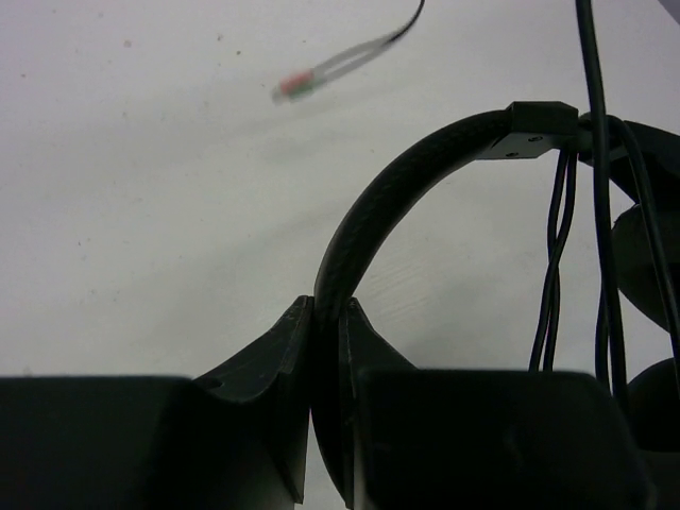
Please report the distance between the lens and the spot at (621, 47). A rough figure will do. 0.49m.
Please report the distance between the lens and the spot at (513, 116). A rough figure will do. 0.14m.
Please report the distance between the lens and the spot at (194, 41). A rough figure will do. 0.42m.
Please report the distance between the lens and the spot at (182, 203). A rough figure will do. 0.36m.
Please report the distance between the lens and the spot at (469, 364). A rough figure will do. 0.35m.
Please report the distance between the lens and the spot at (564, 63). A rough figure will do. 0.47m.
